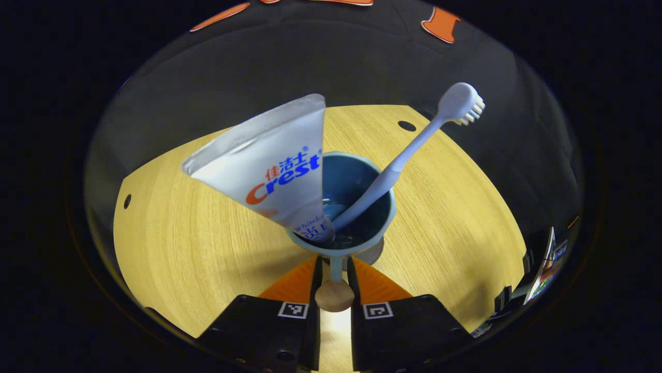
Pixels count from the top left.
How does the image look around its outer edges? Very dark, with a rounded fisheye view.
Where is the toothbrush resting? It is in the blue cup, with its head sticking out.
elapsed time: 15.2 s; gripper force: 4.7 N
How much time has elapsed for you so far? 15.2 seconds have elapsed.
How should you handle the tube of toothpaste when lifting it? Grip it gently so the soft tube isn't squeezed and no paste comes out.
What's the range from the camera to the spot at pixel (207, 239)? (in centimeters) around 18.3 centimeters
Looking at this photo, would you say the spot at pixel (449, 275) is nearer to the camera than the spot at pixel (370, 81)? (yes/no) yes
How far is the point located at (373, 253) from me, looking through this camera? (in centimeters) around 19.3 centimeters
